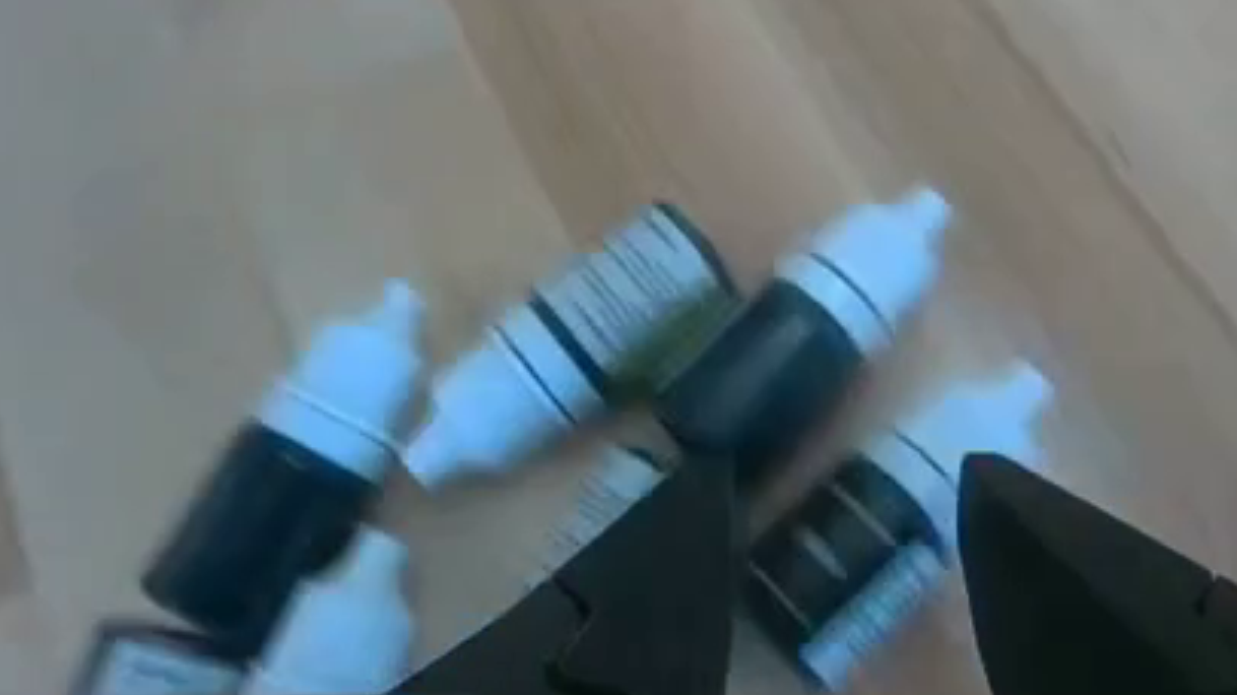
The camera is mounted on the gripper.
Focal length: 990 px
> To drag the white cap seen at (860, 269) across to the small dark food coloring vial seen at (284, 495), does it go up or down in the image?
down
> Does the small dark food coloring vial measure narrower than 3.3 centimetres?
yes
> Taking the white cap seen at (860, 269) as reference, does the small dark food coloring vial lie to the right or left of it in the picture?
left
